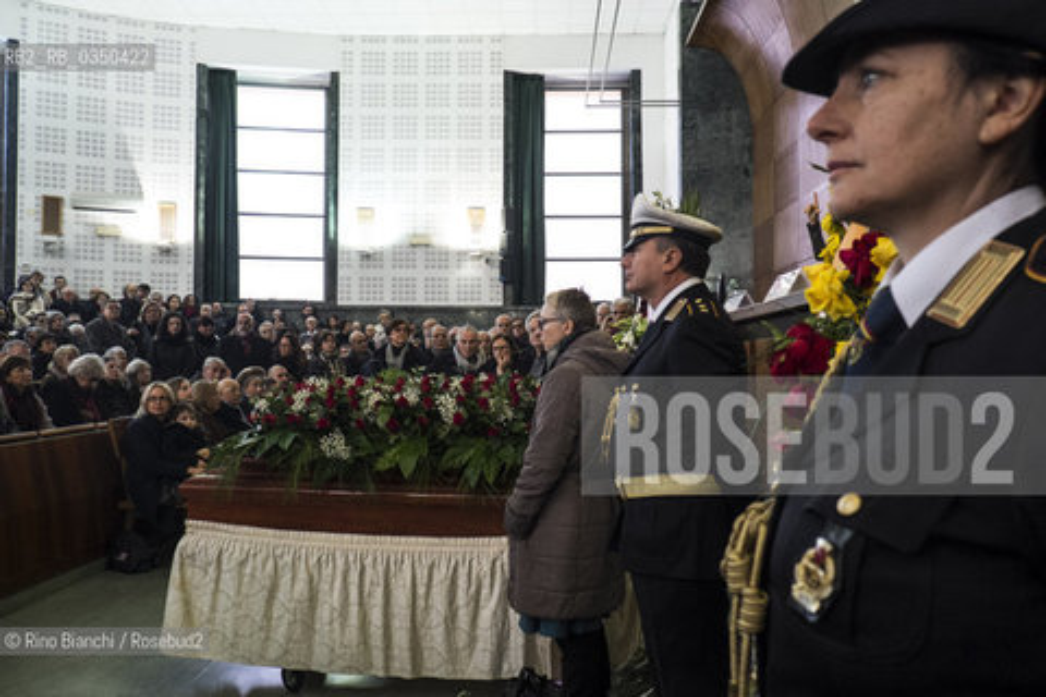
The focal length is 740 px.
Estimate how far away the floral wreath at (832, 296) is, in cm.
146.9
